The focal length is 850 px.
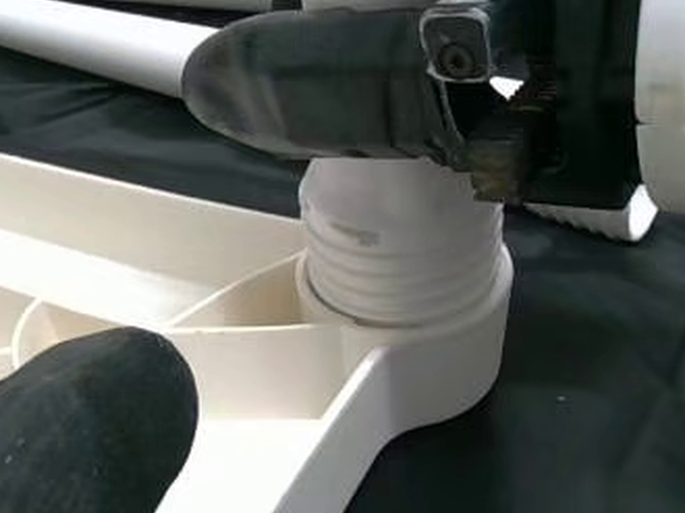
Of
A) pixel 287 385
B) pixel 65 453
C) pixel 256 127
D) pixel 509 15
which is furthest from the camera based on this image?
pixel 287 385

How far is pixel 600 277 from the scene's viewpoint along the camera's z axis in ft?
0.812

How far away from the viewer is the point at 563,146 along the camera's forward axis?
0.465ft

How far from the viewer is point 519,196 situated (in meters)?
0.143

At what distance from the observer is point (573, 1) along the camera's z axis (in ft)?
0.427

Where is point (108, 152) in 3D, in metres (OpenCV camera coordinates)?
(-0.090, -0.040, 0.331)

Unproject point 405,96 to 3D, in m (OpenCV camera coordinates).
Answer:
(0.011, -0.027, 0.143)

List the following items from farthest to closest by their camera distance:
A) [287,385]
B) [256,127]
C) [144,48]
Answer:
[144,48] → [287,385] → [256,127]

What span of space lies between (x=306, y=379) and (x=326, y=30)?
84 millimetres

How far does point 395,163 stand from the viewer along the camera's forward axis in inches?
6.76

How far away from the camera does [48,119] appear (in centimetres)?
35.8

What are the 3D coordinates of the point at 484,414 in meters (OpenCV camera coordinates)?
(0.036, 0.040, 0.209)

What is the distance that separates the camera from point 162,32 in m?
0.362

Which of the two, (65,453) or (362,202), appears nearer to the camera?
(65,453)

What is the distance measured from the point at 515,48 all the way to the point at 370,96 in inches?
1.06

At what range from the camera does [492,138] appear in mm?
137

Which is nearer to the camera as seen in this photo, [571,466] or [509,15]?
[509,15]

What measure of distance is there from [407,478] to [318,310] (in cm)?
4.5

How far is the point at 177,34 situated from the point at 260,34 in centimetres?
20.9

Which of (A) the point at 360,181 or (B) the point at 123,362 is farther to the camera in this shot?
(A) the point at 360,181

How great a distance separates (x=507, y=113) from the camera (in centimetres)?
13.9

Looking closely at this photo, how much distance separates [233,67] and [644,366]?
0.131 m
